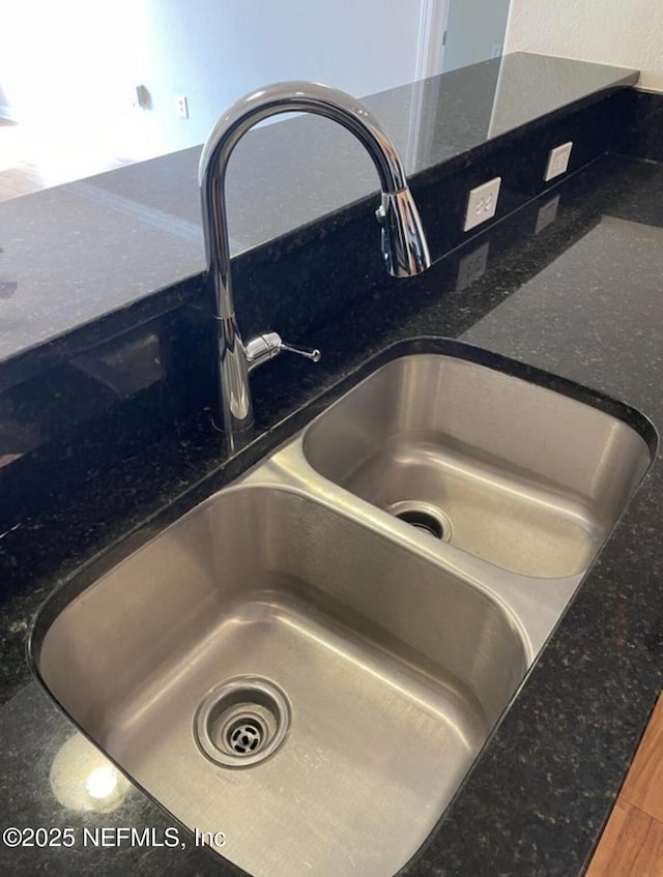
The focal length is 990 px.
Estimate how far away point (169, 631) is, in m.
1.098
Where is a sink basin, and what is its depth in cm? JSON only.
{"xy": [483, 460], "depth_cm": 138.7}
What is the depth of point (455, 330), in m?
1.361
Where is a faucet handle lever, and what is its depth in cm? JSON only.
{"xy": [274, 349], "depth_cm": 109.9}
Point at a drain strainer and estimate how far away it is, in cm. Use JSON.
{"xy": [242, 722], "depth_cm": 108.0}
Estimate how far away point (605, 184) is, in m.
1.921
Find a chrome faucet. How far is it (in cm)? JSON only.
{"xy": [217, 225], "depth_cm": 96.5}
